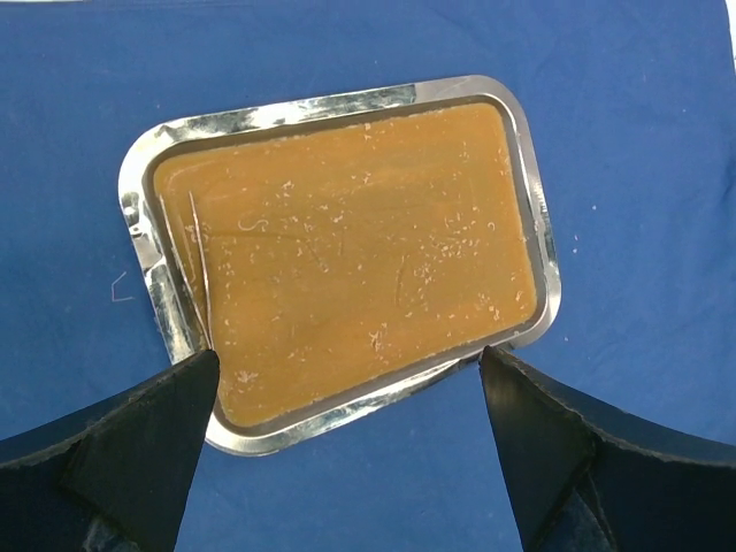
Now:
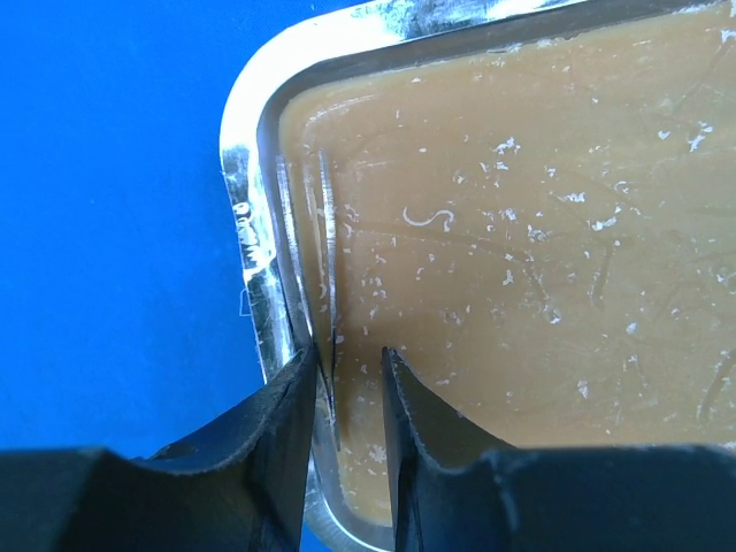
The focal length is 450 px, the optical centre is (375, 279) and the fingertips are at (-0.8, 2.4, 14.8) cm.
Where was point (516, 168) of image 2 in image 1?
[294, 195]
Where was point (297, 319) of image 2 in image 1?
[181, 296]
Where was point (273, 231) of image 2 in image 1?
[159, 241]
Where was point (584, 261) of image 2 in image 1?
[333, 238]
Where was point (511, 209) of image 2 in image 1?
[294, 216]
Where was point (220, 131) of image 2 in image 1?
[118, 183]
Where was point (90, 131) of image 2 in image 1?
out of view
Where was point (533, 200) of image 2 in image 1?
[304, 211]
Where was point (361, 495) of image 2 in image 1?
[237, 410]
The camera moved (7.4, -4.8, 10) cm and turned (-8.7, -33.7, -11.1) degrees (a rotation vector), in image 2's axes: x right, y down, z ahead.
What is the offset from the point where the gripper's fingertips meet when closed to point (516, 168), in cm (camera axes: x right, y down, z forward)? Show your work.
In image 1: (294, 195)
Lens distortion: small
Without the rotation = (294, 195) rotated by (8.7, 33.7, 11.1) degrees = (601, 122)
Parallax in x = 601 − 516 = 85 px
Pixels from centre = 601 − 375 = 226 px
Depth = (focal length × move right − pixels from centre × move ahead) / parallax = (450 × 7.4 − 226 × 10) / 85 = (3330 − 2260) / 85 = 1070 / 85 = 12.6 cm
Right of the camera = (x − centre x) × depth / focal length = (516 − 375) × 12.6 / 450 = 3.9 cm
Down from the camera = (y − centre y) × depth / focal length = (168 − 279) × 12.6 / 450 = -3.1 cm
From the fingertips = (right, down, depth) − fingertips = (3.9, -3.1, 12.6) − (-0.8, 2.4, 14.8) = (4.7, -5.5, -2.2) cm
Would closing now pinch that exact spot? no
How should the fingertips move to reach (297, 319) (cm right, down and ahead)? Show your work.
In image 1: (181, 296)
Lens distortion: small
Without the rotation = (181, 296) rotated by (8.7, 33.7, 11.1) degrees = (463, 217)
Parallax in x = 463 − 297 = 166 px
Pixels from centre = 463 − 375 = 88 px
Depth = (focal length × move right − pixels from centre × move ahead) / parallax = (450 × 7.4 − 88 × 10) / 166 = (3330 − 880) / 166 = 2450 / 166 = 14.8 cm
Right of the camera = (x − centre x) × depth / focal length = (297 − 375) × 14.8 / 450 = -2.6 cm
Down from the camera = (y − centre y) × depth / focal length = (319 − 279) × 14.8 / 450 = 1.3 cm
From the fingertips = (right, down, depth) − fingertips = (-2.6, 1.3, 14.8) − (-0.8, 2.4, 14.8) = (-1.8, -1.1, 0.0) cm
Would closing now pinch that exact spot? maybe
